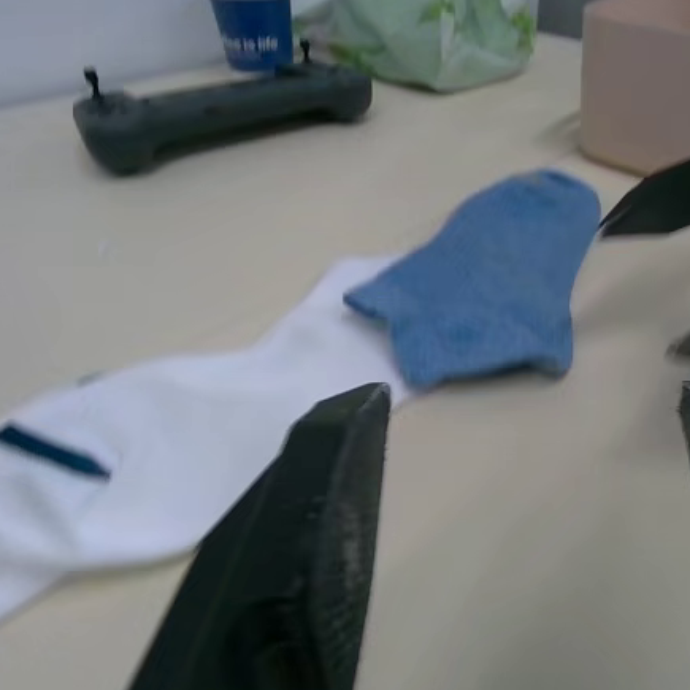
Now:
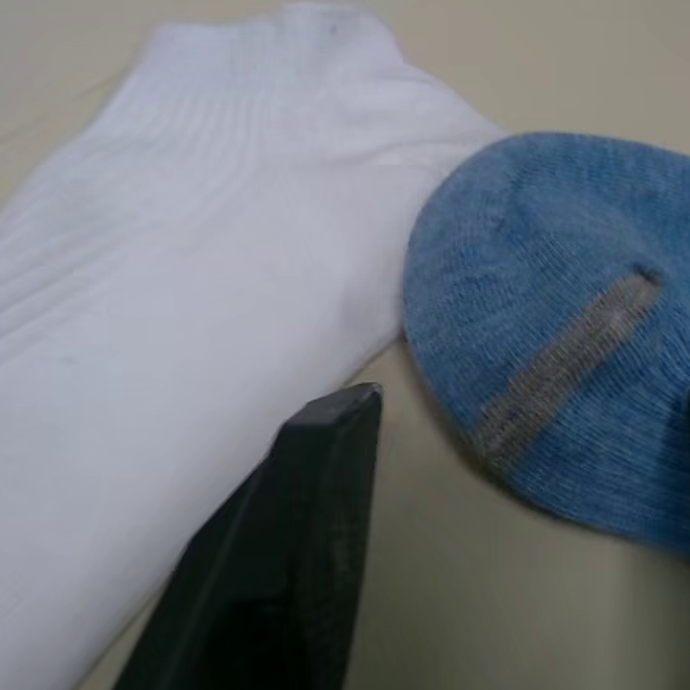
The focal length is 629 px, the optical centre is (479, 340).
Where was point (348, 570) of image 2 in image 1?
on the gripper
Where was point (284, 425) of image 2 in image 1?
on the gripper
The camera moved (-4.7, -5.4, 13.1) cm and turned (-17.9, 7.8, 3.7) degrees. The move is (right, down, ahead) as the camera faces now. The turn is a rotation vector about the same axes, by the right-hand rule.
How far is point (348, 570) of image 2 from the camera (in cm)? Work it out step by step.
In image 1: it moves with the camera, so can't triangulate
Depth by eye ≈ 7.5 cm
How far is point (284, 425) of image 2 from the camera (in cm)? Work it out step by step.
In image 1: it moves with the camera, so can't triangulate
Depth by eye ≈ 7.5 cm
